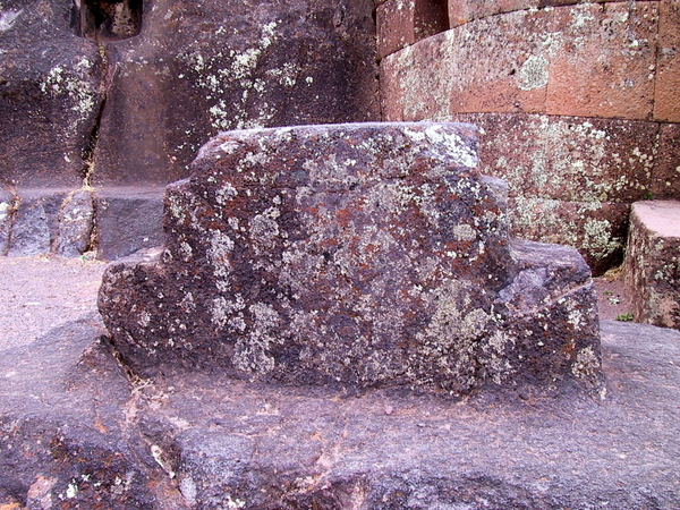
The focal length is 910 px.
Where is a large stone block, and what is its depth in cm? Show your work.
Location: (354, 270)
Edges: (112, 266), (592, 290)
Size in pixels = sqrt((592 - 112)^2 + (290 - 266)^2) = 481 px
Physical size: about 118.9 cm
Distance = focal length * physical size / size in pixels = 910 * 118.9 / 481 = 224.9 cm
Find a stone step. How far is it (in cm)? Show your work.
Location: (654, 263)
Edges: (653, 201), (655, 324)
Size in pixels = sqrt((655 - 653)^2 + (324 - 201)^2) = 123 px
Physical size: about 42.4 cm
Distance = focal length * physical size / size in pixels = 910 * 42.4 / 123 = 313.7 cm
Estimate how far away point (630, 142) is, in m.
3.57
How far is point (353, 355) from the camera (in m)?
2.28
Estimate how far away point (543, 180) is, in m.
3.73
